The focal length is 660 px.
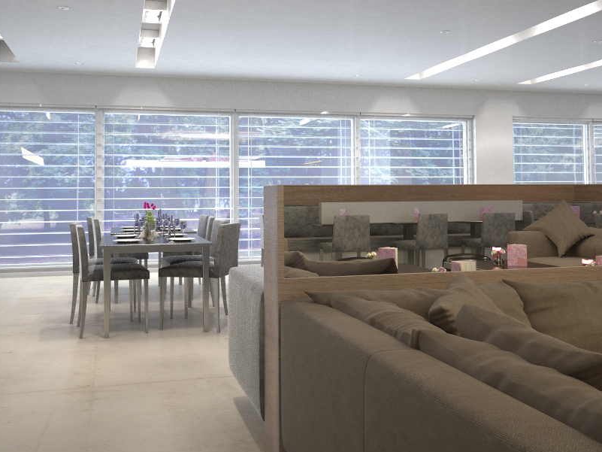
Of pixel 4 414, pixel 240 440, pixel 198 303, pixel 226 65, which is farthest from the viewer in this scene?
pixel 226 65

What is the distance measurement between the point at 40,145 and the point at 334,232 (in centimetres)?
688

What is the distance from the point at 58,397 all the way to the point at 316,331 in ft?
6.40

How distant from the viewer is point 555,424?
3.41 ft

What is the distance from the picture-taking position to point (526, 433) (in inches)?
39.4

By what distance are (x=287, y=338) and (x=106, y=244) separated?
2.80 m

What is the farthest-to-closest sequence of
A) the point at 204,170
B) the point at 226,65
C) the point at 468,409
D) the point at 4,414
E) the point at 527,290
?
the point at 204,170, the point at 226,65, the point at 4,414, the point at 527,290, the point at 468,409

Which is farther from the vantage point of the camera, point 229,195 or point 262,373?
point 229,195

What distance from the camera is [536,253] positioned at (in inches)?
101

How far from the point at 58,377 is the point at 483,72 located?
6.49 m

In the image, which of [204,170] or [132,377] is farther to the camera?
[204,170]

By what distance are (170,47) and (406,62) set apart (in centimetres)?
271

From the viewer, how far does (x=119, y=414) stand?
9.99 feet

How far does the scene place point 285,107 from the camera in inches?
350

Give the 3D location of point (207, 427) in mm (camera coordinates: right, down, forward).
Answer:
(-395, 841, 2877)

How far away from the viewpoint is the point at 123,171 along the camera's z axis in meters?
8.54

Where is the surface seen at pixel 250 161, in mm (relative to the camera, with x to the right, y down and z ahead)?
(-684, -877, 8978)

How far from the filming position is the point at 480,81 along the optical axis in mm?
8978

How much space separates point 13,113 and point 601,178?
8.66 m

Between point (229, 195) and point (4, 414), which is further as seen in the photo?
point (229, 195)

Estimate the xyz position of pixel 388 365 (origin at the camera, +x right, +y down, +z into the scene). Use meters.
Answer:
(0.18, 0.29, 1.42)

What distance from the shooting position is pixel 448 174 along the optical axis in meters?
9.78

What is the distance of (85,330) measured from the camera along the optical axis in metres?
4.90
